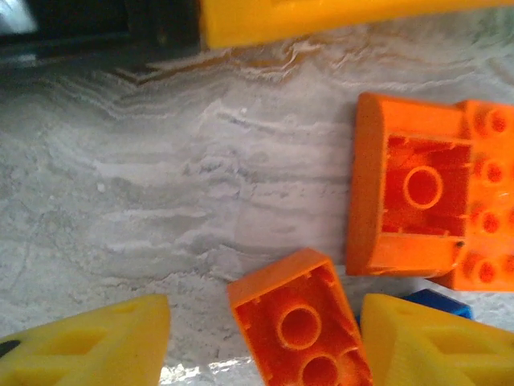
gripper has to go right for the upturned brick? (yes/no)
Answer: yes
